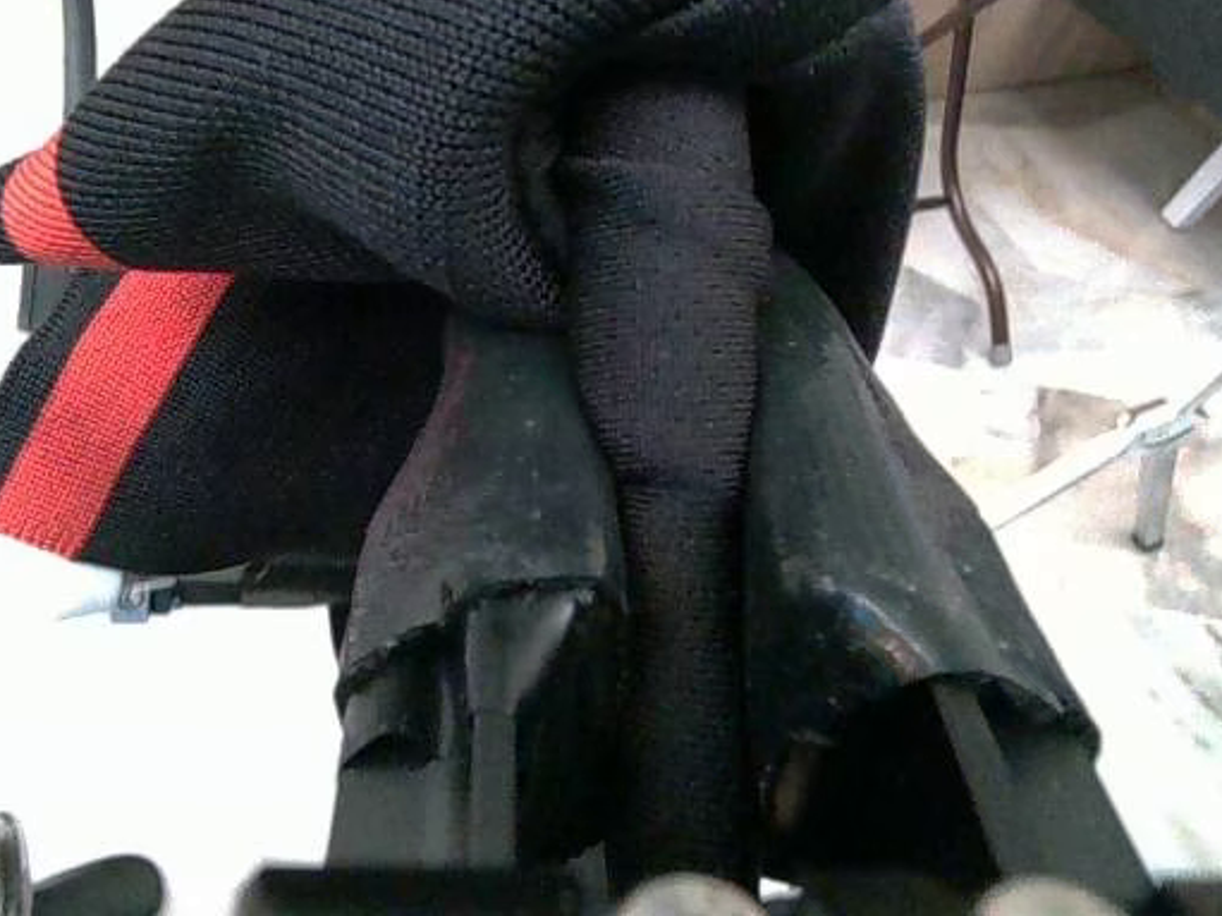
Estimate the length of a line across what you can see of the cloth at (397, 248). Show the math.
True span ≈ 6.1 cm
Endpoints: (25, 158), (756, 336)
Span in pixels = √((756 - 25)² + (336 - 158)²) = 752 px
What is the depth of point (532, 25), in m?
0.062
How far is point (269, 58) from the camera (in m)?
0.066
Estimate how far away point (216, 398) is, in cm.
11.6
